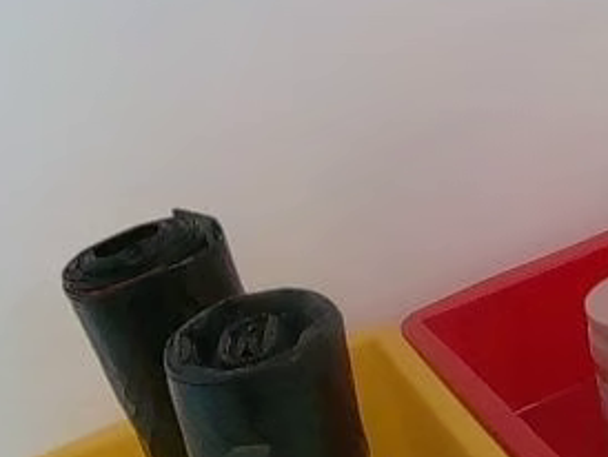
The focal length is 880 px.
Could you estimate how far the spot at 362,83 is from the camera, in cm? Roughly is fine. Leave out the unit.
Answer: 39
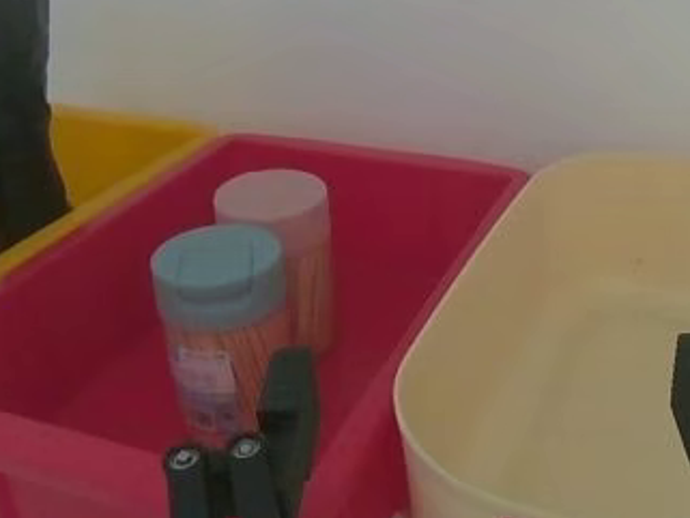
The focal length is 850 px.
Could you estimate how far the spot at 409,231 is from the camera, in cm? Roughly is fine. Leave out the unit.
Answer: 44
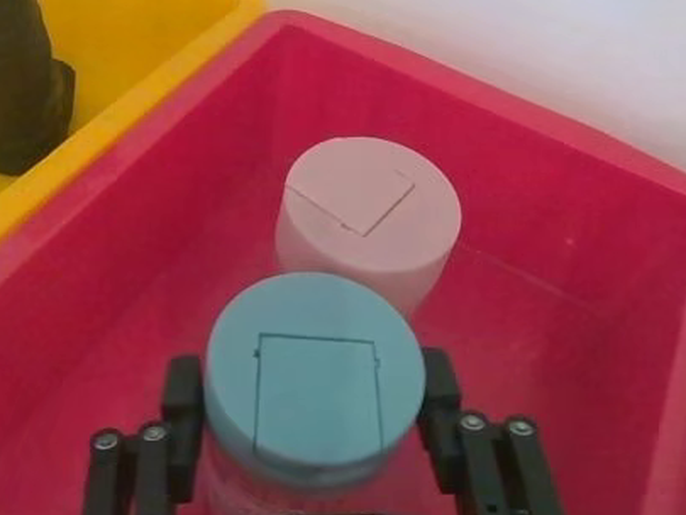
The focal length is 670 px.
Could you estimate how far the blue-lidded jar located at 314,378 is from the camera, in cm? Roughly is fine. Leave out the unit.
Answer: 15
